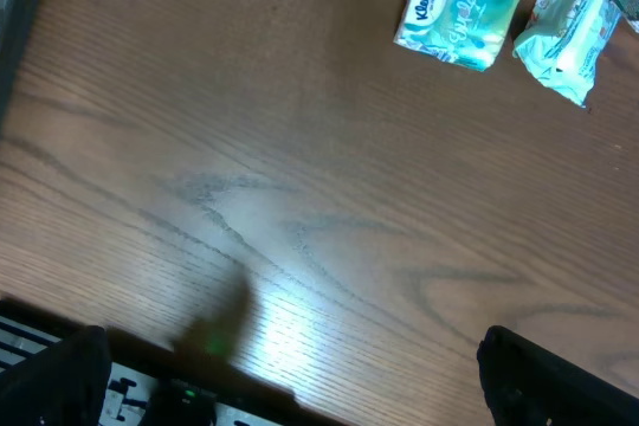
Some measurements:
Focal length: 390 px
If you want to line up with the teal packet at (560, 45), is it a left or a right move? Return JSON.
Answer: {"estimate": "right"}
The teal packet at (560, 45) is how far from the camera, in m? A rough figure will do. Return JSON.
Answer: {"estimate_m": 0.26}
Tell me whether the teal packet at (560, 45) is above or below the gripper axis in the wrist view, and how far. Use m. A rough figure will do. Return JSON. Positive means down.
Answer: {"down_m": -0.06}
